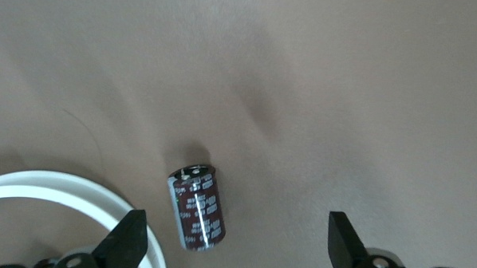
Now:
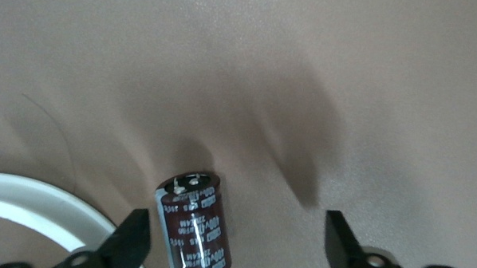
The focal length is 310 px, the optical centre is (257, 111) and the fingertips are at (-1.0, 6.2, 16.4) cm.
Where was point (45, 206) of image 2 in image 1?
[83, 193]
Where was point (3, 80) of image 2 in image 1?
[48, 100]
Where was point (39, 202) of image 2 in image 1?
[78, 190]
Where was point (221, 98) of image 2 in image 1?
[216, 105]
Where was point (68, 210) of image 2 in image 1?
[100, 196]
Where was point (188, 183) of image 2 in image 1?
[192, 173]
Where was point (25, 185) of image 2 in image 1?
[66, 179]
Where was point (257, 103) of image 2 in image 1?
[243, 110]
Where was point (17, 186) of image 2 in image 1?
[60, 179]
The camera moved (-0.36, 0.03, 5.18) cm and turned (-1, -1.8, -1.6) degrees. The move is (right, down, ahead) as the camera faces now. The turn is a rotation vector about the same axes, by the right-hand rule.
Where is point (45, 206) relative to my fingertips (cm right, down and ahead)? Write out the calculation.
In image 1: (83, 193)
Lens distortion: small
Without the rotation = (83, 193) rotated by (1, 1.8, 1.6) degrees = (94, 181)
Disparity in x = 94 - 45 = 49 px
Pixels from centre = 94 - 257 = -163 px
Depth = (focal length * move right - pixels from centre * move ahead) / disparity = (310 * (-0.36) - (-163) * 5.18) / 49 = (-111.6 - (-844.34)) / 49 = 732.74 / 49 = 15.0 cm
Right of the camera = (x - centre x) * depth / focal length = (45 - 257) * 15.0 / 310 = -10.3 cm
Down from the camera = (y - centre y) * depth / focal length = (206 - 111) * 15.0 / 310 = 4.6 cm
From the fingertips = (right, down, depth) - fingertips = (-10.3, 4.6, 15.0) - (-1.0, 6.2, 16.4) = (-9.3, -1.6, -1.4) cm
Is that point where the fingertips would close? no
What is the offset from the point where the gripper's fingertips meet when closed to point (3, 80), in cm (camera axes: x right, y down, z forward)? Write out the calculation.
In image 1: (48, 100)
Lens distortion: small
Without the rotation = (48, 100) rotated by (1, 1.8, 1.6) degrees = (62, 89)
Disparity in x = 62 - 3 = 59 px
Pixels from centre = 62 - 257 = -195 px
Depth = (focal length * move right - pixels from centre * move ahead) / disparity = (310 * (-0.36) - (-195) * 5.18) / 59 = (-111.6 - (-1010.1)) / 59 = 898.5 / 59 = 15.2 cm
Right of the camera = (x - centre x) * depth / focal length = (3 - 257) * 15.2 / 310 = -12.5 cm
Down from the camera = (y - centre y) * depth / focal length = (80 - 111) * 15.2 / 310 = -1.5 cm
From the fingertips = (right, down, depth) - fingertips = (-12.5, -1.5, 15.2) - (-1.0, 6.2, 16.4) = (-11.5, -7.7, -1.2) cm
Is that point where the fingertips would close? no
